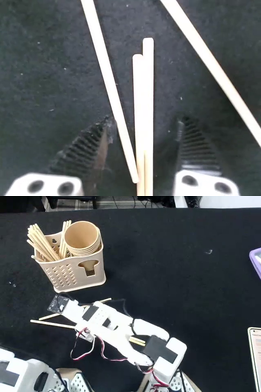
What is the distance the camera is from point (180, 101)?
0.12 metres

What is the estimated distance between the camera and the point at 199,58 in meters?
0.11

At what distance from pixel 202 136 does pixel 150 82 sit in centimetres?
4.2

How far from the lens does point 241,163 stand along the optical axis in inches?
5.12

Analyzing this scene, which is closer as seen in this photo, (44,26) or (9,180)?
(44,26)

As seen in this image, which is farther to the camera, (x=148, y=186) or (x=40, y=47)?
(x=148, y=186)

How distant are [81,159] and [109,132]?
0.091ft

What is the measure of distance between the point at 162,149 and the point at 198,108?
3.7cm

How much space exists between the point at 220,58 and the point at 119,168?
9.8 cm

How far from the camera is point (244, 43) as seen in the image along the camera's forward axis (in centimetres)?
10.5

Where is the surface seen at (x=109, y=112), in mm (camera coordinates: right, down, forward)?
(-12, 11, 118)

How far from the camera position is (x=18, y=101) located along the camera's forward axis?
11.6cm

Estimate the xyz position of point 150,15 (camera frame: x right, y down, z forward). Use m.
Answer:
(0.012, -0.043, 0.101)

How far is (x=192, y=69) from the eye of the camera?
11.0 centimetres

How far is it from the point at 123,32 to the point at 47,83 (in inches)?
2.16

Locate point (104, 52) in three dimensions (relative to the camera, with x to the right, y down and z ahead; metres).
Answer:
(-0.013, -0.024, 0.106)

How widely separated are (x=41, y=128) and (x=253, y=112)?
0.14m

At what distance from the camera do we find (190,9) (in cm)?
10.0

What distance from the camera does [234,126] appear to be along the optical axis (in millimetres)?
121

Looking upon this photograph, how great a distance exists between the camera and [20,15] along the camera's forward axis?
0.10m

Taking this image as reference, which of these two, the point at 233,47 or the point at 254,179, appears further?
the point at 254,179
